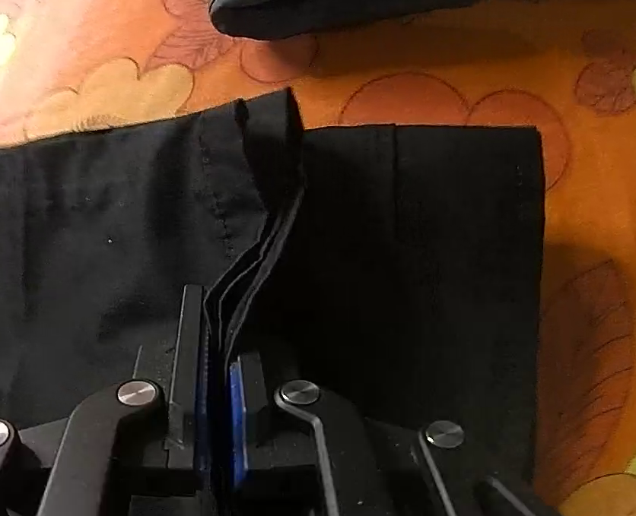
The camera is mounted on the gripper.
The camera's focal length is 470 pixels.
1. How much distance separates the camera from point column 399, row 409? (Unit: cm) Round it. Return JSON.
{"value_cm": 11}
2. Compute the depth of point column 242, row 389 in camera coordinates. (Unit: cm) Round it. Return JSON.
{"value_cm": 8}
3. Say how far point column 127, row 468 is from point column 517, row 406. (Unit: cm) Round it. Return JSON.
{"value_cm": 9}
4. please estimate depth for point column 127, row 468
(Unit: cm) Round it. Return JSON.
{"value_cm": 6}
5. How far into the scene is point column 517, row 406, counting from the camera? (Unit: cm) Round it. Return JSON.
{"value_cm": 11}
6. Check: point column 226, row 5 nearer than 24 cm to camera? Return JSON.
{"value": true}
